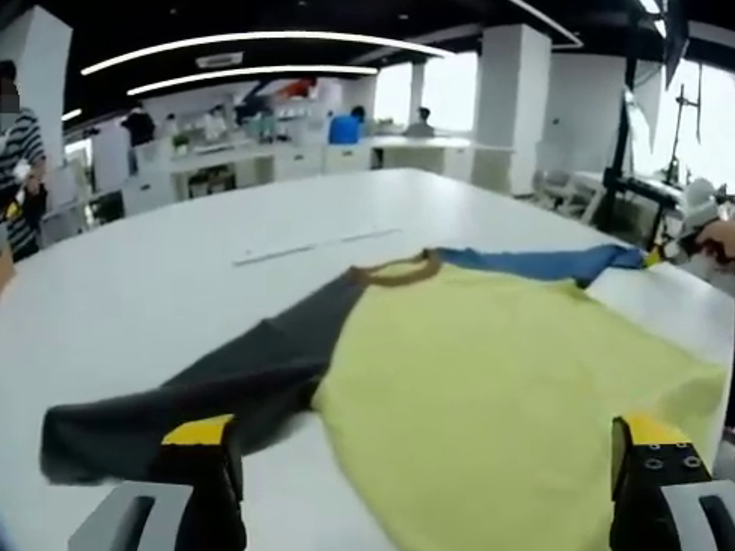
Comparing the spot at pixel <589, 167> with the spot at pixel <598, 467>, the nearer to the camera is the spot at pixel <598, 467>.
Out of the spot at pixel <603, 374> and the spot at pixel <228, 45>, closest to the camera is the spot at pixel <603, 374>.
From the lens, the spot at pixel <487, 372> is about twenty-five centimetres away.
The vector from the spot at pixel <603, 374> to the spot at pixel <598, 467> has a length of eleven centimetres.
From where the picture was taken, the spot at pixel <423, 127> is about four hundred thirteen centimetres away.
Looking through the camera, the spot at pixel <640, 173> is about fifty-six centimetres away.
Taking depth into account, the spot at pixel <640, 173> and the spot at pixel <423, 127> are four hundred one centimetres apart.
